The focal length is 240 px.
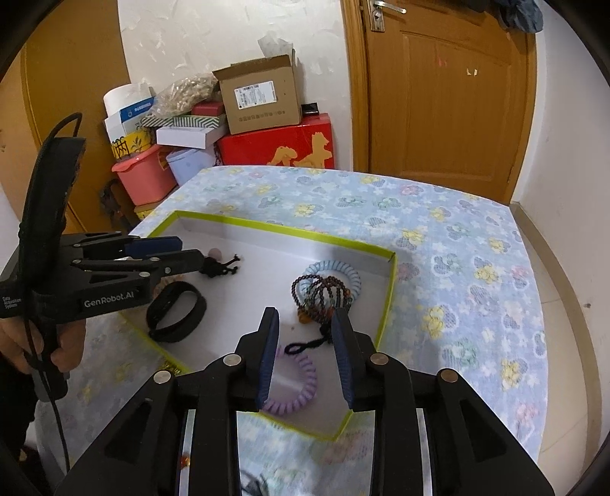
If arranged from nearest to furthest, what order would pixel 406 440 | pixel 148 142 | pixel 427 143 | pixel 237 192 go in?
pixel 406 440, pixel 237 192, pixel 148 142, pixel 427 143

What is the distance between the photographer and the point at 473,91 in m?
0.570

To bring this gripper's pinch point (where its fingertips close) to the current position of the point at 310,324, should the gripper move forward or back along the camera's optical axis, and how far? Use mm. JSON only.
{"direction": "forward", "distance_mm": 52}

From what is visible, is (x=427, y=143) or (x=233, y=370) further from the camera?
(x=427, y=143)

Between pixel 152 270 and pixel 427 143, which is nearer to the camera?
pixel 152 270

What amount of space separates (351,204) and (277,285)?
0.148 metres

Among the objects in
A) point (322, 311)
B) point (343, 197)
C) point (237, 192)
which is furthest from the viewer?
point (237, 192)

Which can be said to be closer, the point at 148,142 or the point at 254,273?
the point at 254,273

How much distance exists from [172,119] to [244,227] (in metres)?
0.666

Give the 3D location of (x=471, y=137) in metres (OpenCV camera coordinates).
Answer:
(0.717, -0.506, 0.722)

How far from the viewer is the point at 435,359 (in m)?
0.146

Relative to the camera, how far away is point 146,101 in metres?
0.630

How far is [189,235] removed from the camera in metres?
0.289

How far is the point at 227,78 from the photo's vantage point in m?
0.556

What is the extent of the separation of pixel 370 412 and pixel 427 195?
281 millimetres

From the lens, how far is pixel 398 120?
2.412ft

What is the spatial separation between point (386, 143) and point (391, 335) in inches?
33.89

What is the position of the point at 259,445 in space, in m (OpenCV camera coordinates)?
(-0.031, 0.130, 0.119)

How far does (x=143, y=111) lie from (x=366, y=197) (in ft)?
3.057

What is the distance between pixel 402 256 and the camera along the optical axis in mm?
222

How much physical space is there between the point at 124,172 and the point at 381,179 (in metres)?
0.873

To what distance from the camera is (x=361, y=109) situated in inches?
29.15

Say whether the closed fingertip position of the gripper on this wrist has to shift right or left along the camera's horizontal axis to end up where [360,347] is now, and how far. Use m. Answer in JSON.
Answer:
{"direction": "right", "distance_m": 0.021}

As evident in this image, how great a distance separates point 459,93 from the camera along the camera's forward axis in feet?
1.951

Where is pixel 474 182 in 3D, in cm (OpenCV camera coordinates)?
(82.7, -35.3, 87.5)

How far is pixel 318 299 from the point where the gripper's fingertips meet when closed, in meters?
0.058

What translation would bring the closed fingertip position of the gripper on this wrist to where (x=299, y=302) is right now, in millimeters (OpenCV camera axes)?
(-5, 2, 61)
